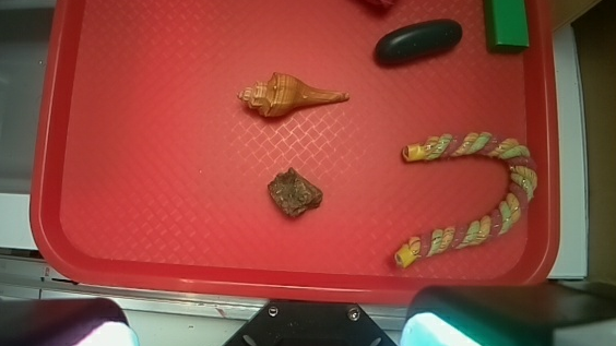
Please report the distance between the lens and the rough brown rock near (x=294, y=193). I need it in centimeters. Close to 27.0 cm.
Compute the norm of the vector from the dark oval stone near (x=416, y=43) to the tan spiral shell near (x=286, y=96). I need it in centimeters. Estimated: 11.2 cm.
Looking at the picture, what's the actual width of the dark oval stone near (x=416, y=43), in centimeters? roughly 2.7 cm
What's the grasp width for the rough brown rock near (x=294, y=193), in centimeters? Approximately 3.5 cm.
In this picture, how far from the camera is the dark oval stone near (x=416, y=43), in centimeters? The dark oval stone near (x=416, y=43) sits about 27.4 cm away.
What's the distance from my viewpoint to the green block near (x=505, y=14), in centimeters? Roughly 27.8 cm from the viewpoint.
